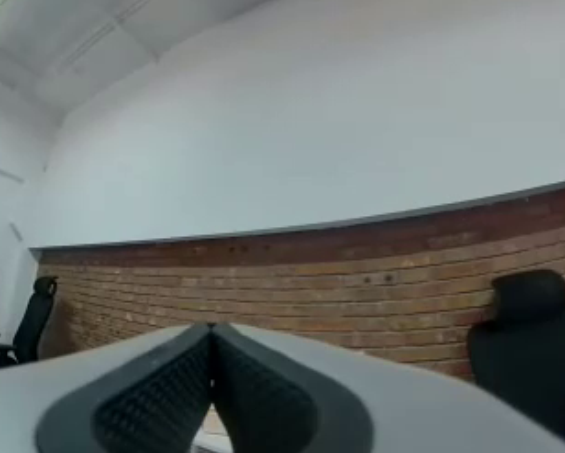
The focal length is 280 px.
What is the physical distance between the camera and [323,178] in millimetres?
1179

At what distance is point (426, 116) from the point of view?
3.527 ft

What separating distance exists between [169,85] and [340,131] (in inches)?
54.38

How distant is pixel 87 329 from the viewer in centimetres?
163.1

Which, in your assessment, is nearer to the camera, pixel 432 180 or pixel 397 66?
pixel 432 180

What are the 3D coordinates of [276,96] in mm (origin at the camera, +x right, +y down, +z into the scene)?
(-13, -686, 1374)

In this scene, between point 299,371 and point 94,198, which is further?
point 94,198

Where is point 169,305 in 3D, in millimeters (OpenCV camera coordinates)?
(-613, 460, 1451)

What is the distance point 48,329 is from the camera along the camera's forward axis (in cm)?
179.7

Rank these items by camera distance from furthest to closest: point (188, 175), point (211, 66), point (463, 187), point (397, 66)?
point (211, 66) > point (188, 175) > point (397, 66) > point (463, 187)

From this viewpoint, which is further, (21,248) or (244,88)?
(21,248)

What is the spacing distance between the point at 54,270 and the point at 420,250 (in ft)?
9.071

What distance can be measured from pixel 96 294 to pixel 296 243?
1.495 metres

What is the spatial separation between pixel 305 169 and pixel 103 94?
239.9 centimetres

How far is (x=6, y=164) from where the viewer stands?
6.224 ft

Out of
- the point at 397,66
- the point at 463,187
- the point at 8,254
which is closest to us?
the point at 463,187

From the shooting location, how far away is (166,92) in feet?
5.796

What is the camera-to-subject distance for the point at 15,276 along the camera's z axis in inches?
75.77

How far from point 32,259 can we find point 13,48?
7.159ft

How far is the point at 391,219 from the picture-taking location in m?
1.175

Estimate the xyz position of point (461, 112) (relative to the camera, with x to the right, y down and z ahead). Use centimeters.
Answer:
(74.8, -43.0, 102.3)

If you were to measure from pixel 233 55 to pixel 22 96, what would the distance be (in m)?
2.714

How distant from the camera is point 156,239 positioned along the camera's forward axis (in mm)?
1436
